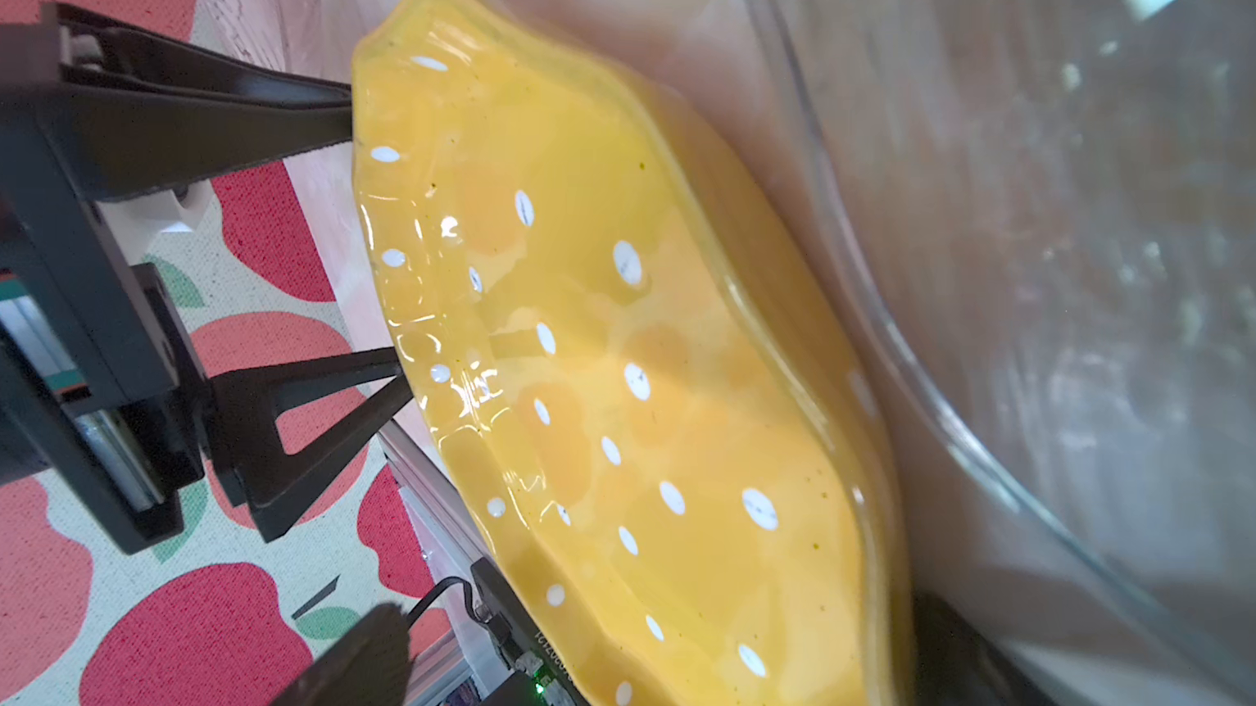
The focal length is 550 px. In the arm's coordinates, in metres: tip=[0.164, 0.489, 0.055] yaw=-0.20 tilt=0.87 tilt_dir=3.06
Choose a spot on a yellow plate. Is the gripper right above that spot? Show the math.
Yellow plate: at (632, 364)
Going straight down, the gripper lands at: (744, 544)
Error right in the picture ~ -0.032 m
Error up in the picture ~ 0.024 m
Picture right, in the arm's axes = (cos(yaw), sin(yaw)) = (cos(-0.20), sin(-0.20)) = (0.980, -0.199)
Picture up, in the arm's axes = (-sin(yaw), cos(yaw)) = (0.199, 0.980)
Move = error right * picture right + error up * picture up = -0.032 * (0.980, -0.199) + 0.024 * (0.199, 0.980) = (-0.027, 0.030) m
Target = tip + move = (0.164, 0.489) + (-0.027, 0.030) = (0.137, 0.519) m
Distance to move = sqrt((-0.027)**2 + 0.030**2) = 0.040 m
Lined up (within 0.02 m)? 0.040 >= 0.02, so no
